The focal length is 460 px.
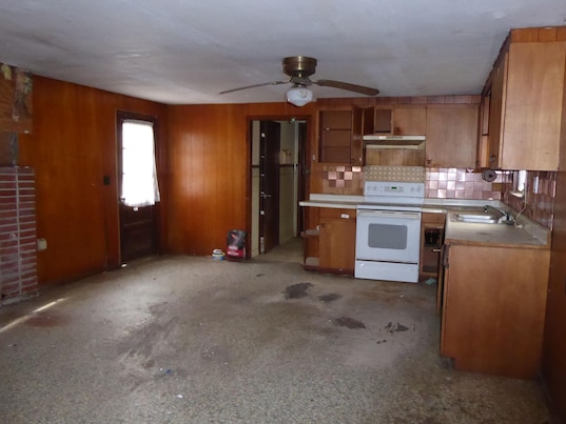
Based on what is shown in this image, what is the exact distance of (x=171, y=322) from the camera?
145 inches

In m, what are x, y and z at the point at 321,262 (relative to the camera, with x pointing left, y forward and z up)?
(-0.47, 5.40, -0.60)

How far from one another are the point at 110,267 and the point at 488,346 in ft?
13.8

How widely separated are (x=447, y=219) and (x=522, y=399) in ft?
6.10

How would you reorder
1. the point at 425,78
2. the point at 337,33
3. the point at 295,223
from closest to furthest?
the point at 337,33, the point at 425,78, the point at 295,223

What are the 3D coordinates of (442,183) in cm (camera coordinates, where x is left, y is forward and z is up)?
(-191, 540, 34)

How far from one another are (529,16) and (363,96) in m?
2.83

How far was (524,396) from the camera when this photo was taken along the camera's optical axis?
8.18 feet

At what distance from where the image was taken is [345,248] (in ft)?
17.3

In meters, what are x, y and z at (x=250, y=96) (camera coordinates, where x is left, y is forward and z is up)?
(0.38, 5.38, 1.35)

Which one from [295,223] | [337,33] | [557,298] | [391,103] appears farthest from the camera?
[295,223]

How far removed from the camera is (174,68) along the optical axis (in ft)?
13.1

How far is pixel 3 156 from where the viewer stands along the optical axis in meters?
4.10

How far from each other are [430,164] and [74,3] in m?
3.87

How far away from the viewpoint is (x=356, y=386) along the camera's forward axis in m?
2.63

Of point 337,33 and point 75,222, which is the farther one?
point 75,222

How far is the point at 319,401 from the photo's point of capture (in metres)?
2.47

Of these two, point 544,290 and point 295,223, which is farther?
point 295,223

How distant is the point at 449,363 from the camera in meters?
2.92

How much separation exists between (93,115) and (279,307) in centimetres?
293

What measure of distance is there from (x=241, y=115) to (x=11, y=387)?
416cm

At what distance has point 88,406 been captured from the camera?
7.93ft
